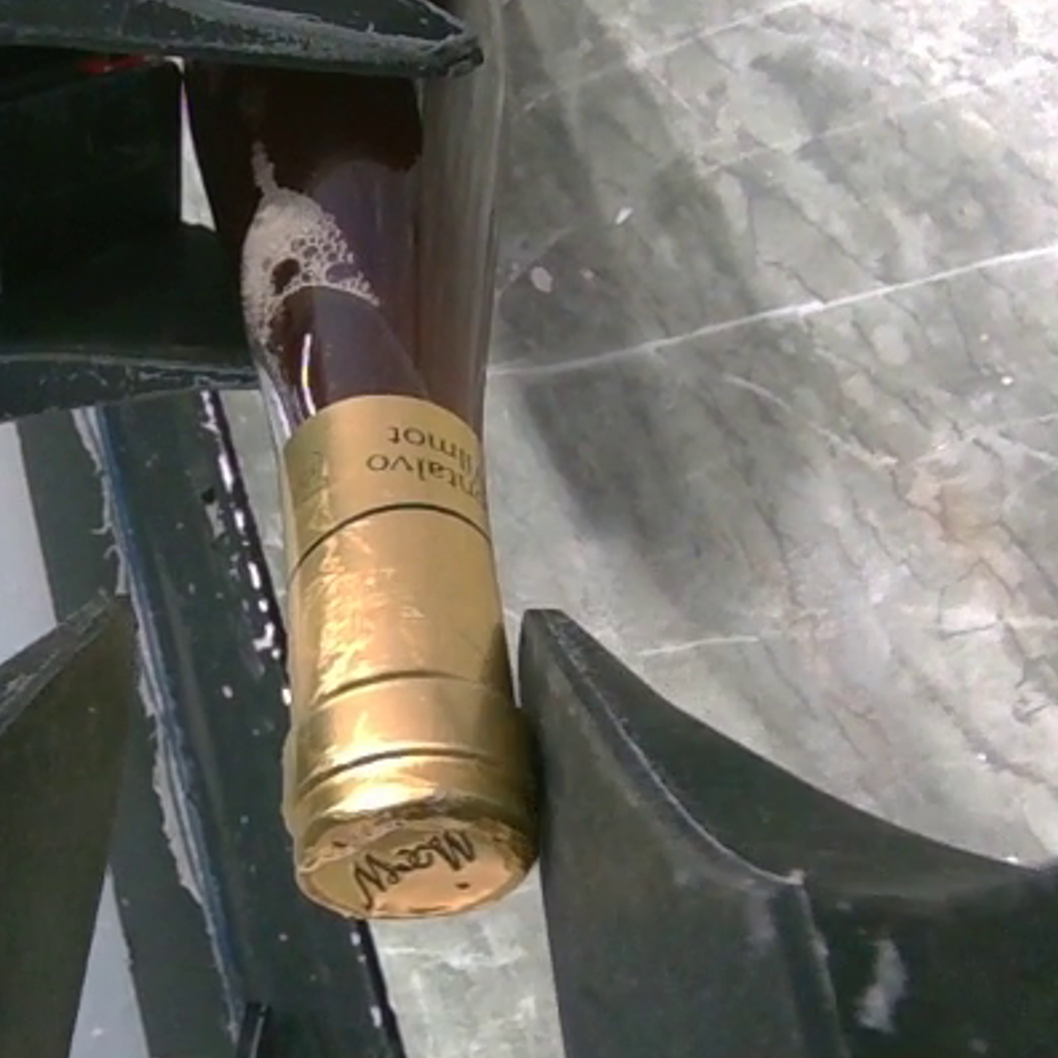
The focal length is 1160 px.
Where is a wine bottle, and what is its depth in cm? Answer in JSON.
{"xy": [348, 158], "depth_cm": 18.9}
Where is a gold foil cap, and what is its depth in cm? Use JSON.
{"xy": [412, 808], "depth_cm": 12.2}
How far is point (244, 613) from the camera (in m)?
0.396
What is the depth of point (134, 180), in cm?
25.4
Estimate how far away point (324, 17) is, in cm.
18.6
